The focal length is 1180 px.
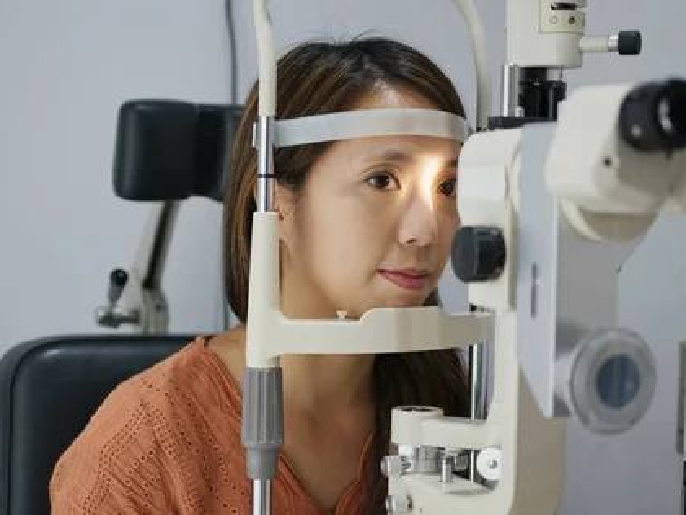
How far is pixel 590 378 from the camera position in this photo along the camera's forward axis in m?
0.73

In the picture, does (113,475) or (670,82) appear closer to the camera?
(670,82)

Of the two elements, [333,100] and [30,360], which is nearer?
[333,100]

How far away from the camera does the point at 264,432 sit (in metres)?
1.02

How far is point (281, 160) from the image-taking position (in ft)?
4.18

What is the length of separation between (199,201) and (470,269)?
151 centimetres

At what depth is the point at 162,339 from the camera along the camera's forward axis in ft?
5.32

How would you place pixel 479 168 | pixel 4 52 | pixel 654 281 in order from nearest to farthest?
pixel 479 168 < pixel 654 281 < pixel 4 52

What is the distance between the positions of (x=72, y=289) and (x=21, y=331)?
0.41ft

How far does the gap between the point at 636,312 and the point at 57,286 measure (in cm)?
110

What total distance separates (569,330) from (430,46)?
1.32 m

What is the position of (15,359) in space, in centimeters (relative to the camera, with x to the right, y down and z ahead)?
(-41, 13, 150)

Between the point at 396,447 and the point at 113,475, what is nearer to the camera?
the point at 396,447

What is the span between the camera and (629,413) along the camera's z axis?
0.74 m

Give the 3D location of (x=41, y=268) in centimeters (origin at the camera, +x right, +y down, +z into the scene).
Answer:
(-58, 2, 228)

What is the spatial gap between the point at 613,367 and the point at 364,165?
20.3 inches

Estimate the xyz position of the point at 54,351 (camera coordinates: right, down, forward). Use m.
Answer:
(-0.37, 0.12, 1.52)

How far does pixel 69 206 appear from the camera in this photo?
89.5 inches

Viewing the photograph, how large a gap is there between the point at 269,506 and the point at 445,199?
0.36m

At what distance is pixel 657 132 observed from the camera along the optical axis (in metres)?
0.66

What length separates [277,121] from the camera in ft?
3.66

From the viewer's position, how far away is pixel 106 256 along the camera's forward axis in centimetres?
229

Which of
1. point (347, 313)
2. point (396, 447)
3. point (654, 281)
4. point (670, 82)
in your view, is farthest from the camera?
point (654, 281)
